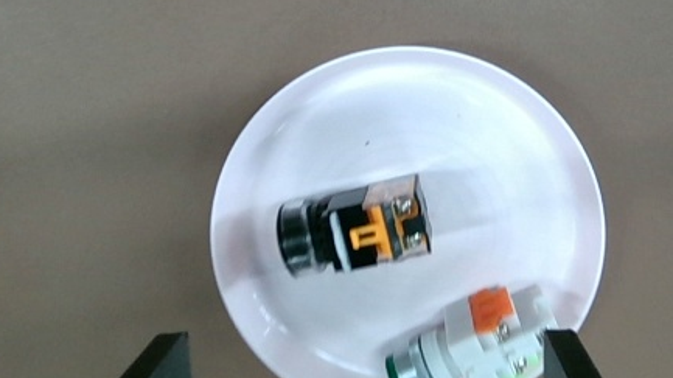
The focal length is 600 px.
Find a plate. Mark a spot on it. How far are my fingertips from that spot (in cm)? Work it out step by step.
Where the fingertips would meet: at (366, 341), depth ≈ 16.4 cm
Plate: at (515, 204), depth ≈ 29.3 cm
Ahead = object depth − fingertip depth = 29.3 − 16.4 = 12.9 cm
Right of the fingertips ≈ 6.4 cm
Down from the fingertips ≈ -2.0 cm
Straight-line distance = √(ahead² + right² + down²) = √(12.9² + 6.4² + (-2.0)²) = 14.5 cm
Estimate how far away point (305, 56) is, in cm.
28.6
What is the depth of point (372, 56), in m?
0.269
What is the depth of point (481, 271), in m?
0.299
